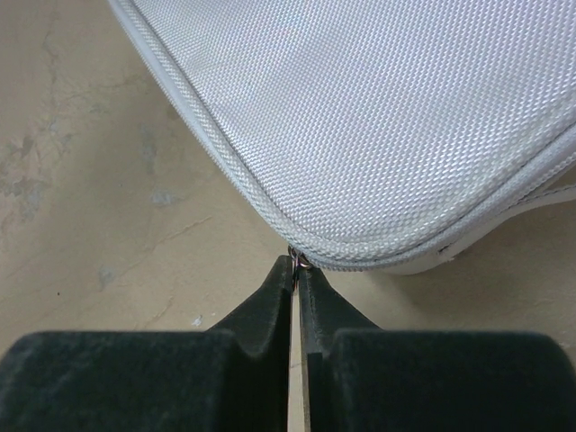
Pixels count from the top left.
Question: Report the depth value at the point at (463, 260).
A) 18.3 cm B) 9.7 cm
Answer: A)

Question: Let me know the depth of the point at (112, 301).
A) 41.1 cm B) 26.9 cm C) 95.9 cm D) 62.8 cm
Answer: B)

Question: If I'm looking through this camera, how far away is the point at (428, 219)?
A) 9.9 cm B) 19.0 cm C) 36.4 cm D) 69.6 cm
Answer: A)

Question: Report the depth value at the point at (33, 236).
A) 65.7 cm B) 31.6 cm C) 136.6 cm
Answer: B)

